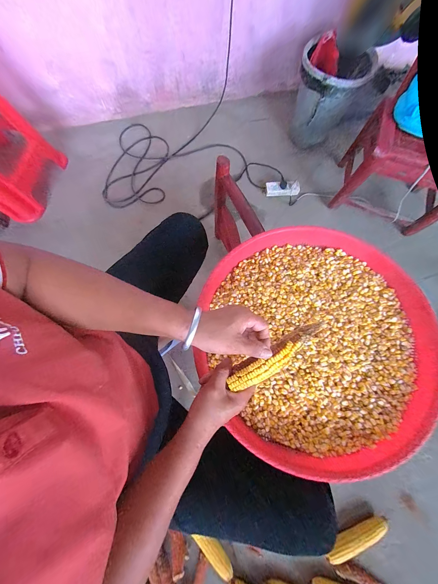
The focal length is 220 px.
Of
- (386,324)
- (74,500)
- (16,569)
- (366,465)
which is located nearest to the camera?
(16,569)

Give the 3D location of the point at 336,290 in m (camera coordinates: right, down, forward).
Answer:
(0.261, -0.003, 0.488)

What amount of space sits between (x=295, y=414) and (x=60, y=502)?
1.217ft

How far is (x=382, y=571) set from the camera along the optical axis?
2.236 feet

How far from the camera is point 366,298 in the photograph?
1.572ft

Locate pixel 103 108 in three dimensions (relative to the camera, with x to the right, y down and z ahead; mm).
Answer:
(-554, -878, 1054)

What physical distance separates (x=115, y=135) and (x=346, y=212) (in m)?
1.184

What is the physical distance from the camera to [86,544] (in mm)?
175

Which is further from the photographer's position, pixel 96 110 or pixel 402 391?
pixel 96 110

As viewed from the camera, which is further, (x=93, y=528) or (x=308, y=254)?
(x=308, y=254)

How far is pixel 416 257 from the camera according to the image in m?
0.933

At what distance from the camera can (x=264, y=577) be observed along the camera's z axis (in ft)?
2.151

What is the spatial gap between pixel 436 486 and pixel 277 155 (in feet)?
5.128

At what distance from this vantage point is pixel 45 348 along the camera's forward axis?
20.2cm

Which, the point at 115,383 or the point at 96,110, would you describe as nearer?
the point at 115,383

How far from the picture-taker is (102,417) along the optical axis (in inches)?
9.03

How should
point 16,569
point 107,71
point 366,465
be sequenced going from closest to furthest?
point 16,569 → point 366,465 → point 107,71

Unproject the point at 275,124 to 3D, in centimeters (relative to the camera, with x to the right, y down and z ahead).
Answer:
(29.7, -88.1, 116.0)

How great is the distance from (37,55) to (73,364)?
131.1cm

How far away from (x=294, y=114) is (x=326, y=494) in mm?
1273

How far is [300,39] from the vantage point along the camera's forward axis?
1.051m

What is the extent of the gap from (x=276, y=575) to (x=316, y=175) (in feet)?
4.979

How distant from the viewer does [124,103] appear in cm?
105.4
